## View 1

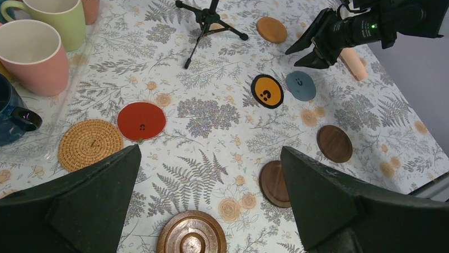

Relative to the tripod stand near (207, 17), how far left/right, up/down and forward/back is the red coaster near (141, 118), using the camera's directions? Left: 12.0 cm, down: 21.6 cm, back: 7.0 cm
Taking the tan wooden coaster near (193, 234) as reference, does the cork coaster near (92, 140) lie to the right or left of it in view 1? Left
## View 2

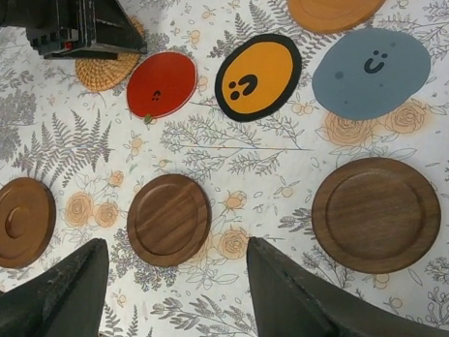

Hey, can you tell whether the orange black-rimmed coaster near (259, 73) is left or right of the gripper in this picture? Right
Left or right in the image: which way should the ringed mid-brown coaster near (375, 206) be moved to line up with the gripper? Left
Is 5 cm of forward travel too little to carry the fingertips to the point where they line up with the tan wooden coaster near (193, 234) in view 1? No
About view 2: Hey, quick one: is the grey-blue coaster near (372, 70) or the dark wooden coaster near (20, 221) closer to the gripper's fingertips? The grey-blue coaster
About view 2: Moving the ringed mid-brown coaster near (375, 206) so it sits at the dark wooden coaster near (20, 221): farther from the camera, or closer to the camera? Farther
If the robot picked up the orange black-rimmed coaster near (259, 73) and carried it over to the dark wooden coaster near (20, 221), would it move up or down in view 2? Down
